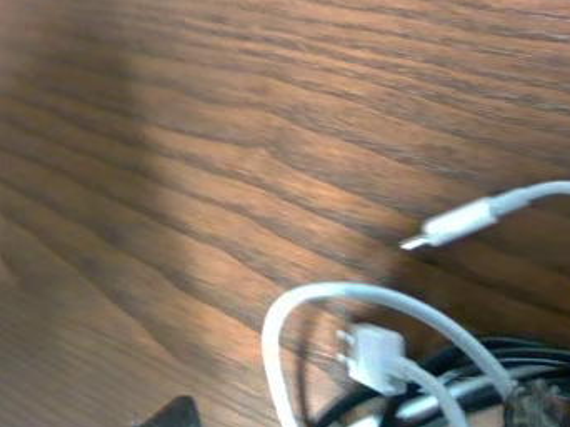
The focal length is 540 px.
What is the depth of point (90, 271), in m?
0.188
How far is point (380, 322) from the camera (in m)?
0.145
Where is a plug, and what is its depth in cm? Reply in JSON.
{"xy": [372, 342], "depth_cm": 14.4}
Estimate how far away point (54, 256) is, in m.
0.196
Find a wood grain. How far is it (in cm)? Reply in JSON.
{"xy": [139, 139], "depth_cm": 18.6}
